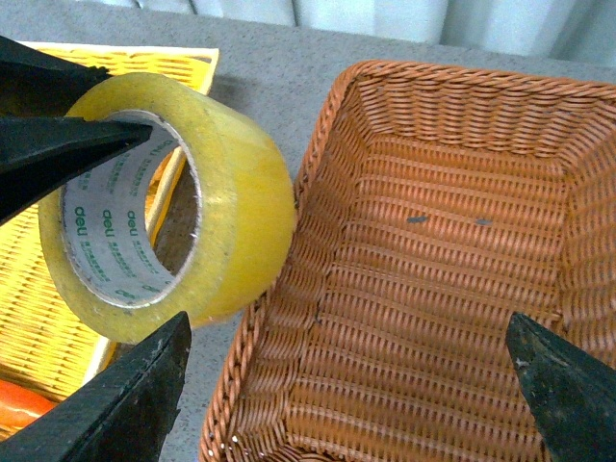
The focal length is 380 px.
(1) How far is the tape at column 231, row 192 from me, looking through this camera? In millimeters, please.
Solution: 140
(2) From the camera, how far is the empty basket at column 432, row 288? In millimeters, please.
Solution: 297
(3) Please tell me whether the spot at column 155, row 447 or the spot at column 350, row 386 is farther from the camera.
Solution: spot at column 350, row 386
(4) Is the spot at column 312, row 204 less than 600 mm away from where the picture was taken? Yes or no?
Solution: Yes.
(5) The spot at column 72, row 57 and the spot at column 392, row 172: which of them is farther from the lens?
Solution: spot at column 72, row 57
